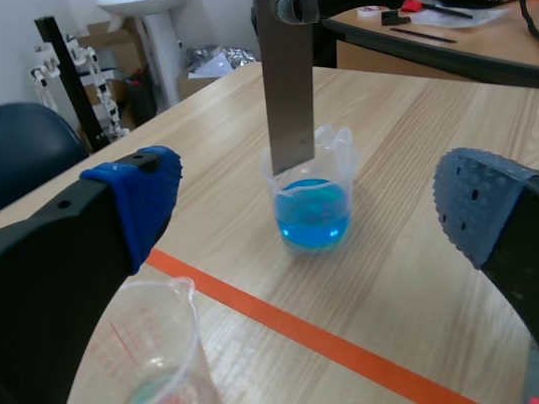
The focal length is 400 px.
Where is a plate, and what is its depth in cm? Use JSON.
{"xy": [286, 84], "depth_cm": 30.0}
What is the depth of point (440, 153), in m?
0.507
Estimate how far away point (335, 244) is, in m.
0.398
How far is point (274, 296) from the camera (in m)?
0.354
